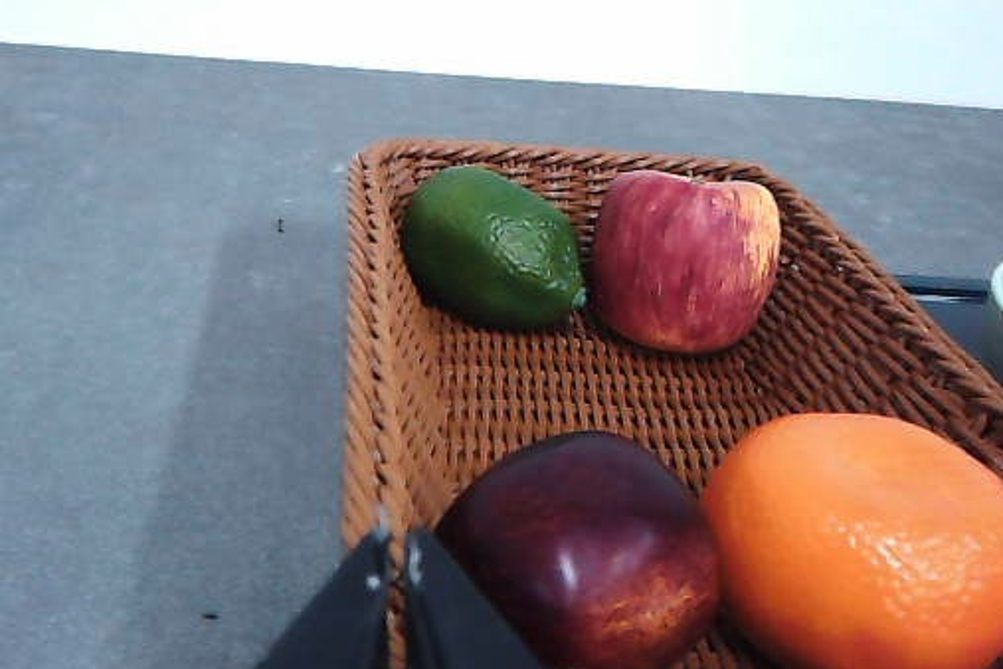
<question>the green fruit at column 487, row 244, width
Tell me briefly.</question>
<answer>Best guess: 8.0 centimeters.</answer>
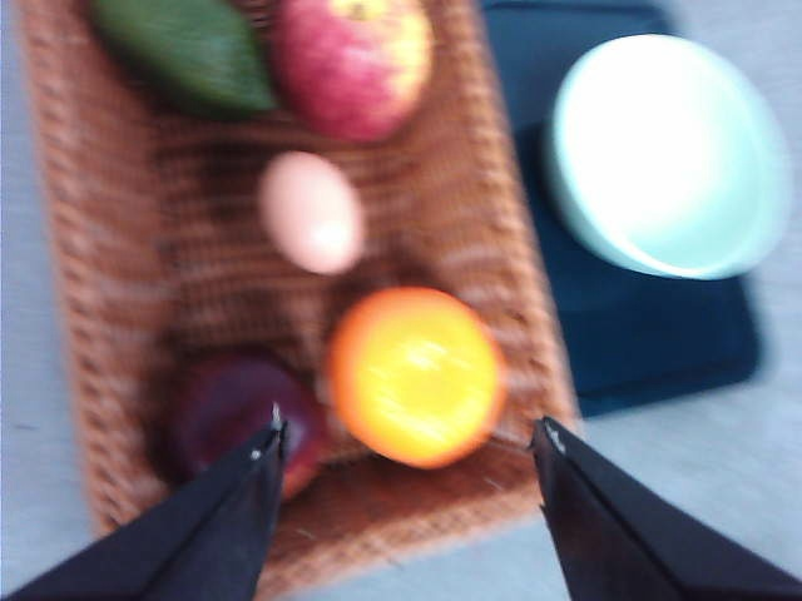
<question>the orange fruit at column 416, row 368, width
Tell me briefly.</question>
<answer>Best guess: 7.5 centimeters.</answer>
